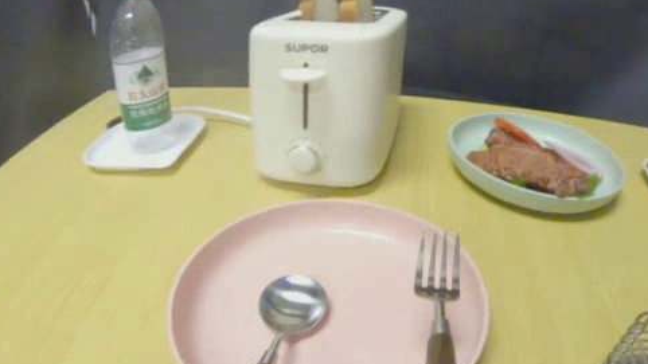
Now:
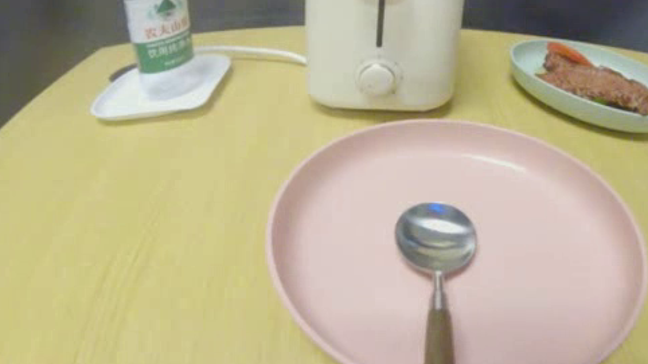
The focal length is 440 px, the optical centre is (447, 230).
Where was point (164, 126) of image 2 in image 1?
[138, 181]
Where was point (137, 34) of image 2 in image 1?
[122, 95]
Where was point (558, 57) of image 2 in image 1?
[502, 132]
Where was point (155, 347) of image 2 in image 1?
[90, 362]
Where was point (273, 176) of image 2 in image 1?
[206, 238]
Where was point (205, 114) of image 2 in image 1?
[172, 174]
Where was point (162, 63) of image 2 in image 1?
[141, 124]
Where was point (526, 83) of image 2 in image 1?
[457, 162]
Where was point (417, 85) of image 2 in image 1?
[340, 164]
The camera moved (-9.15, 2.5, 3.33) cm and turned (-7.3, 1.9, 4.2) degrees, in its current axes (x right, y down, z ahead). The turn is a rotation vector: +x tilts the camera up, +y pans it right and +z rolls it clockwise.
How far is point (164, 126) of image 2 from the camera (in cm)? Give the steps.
In image 1: (138, 181)
Lens distortion: too large to triangulate
Depth ≈ 32.2 cm
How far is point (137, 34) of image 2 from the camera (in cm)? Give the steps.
In image 1: (122, 95)
Lens distortion: too large to triangulate
Depth ≈ 29.2 cm
